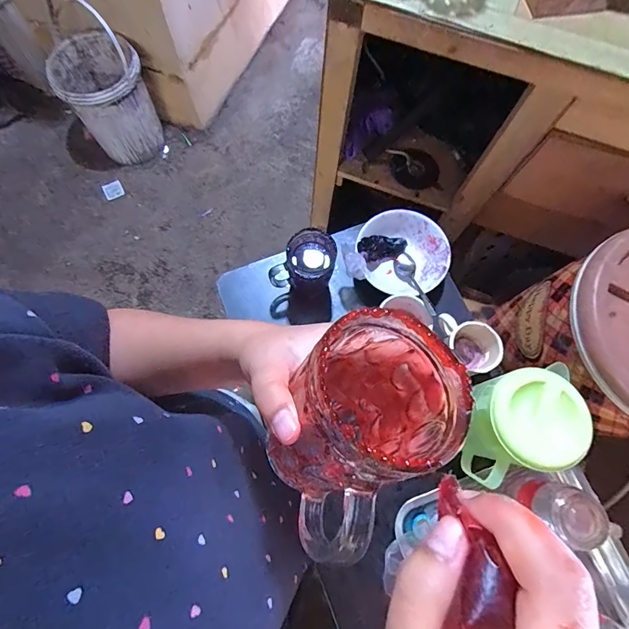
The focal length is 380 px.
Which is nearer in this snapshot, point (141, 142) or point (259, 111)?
point (141, 142)

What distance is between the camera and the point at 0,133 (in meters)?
1.394

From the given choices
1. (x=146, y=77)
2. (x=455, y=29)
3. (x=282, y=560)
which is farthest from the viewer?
(x=146, y=77)

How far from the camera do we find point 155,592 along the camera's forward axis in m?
0.208

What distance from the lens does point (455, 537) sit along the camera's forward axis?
0.137 meters

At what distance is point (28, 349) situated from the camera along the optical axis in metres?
0.224

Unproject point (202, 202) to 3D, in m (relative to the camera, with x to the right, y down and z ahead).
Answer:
(-0.437, -0.435, 1.470)

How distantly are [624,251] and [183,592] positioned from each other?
0.592 meters

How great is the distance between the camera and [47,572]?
0.576 feet

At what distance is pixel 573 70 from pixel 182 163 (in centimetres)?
134.1

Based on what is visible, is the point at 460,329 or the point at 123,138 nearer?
the point at 460,329

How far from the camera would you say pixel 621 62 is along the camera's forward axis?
0.453 meters

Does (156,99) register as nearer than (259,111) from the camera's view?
Yes

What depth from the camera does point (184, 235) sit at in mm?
1418

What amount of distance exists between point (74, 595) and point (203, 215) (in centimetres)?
139.4

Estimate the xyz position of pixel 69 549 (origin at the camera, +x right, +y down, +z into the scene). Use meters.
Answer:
(-0.120, 0.115, 0.185)

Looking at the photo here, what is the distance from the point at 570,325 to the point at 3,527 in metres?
0.582

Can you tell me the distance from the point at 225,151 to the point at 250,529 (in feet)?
4.924

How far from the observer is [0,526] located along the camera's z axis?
169 millimetres

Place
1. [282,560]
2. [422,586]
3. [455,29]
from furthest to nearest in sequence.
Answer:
[455,29] > [282,560] > [422,586]

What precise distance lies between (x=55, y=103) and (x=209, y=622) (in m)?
1.723

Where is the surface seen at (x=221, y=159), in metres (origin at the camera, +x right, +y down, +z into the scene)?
(-0.372, -0.618, 1.505)

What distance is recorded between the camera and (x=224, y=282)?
676 mm
